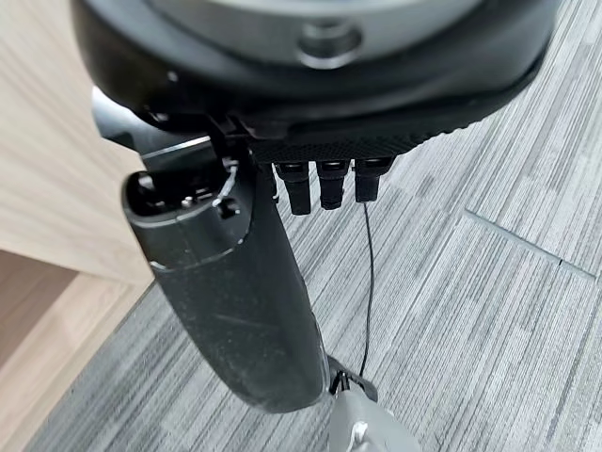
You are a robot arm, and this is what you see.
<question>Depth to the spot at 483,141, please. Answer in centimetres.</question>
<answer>63cm</answer>
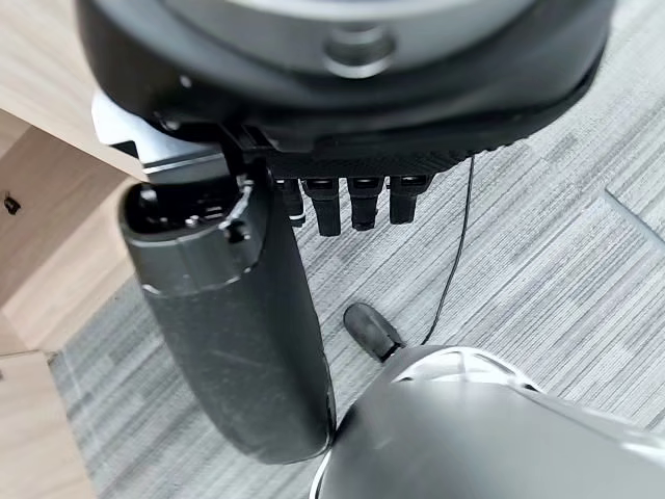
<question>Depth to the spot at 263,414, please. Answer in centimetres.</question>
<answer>8cm</answer>
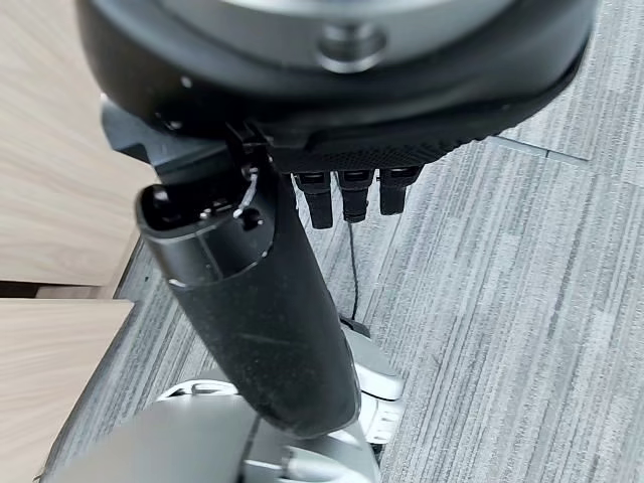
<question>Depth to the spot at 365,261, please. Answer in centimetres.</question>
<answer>53cm</answer>
